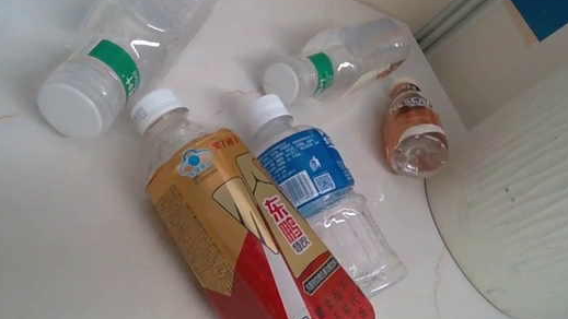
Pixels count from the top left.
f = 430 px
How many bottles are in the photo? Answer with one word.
Five
What's the small orange bottle at x=413, y=137's width? In centimetres, please. Use a full sentence.
The width across the small orange bottle at x=413, y=137 works out to 5.6 centimeters.
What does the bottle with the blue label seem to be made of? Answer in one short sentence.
It seems to be made of clear plastic.
What's the z-distance of the red bottle at x=256, y=268 from the camera? In centimetres, please. Use a full sentence.
The distance from the camera to the red bottle at x=256, y=268 is 21.5 centimeters.
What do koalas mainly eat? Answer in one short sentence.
Koalas mainly eat eucalyptus leaves.
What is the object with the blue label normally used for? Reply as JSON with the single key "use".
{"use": "holding a drink"}
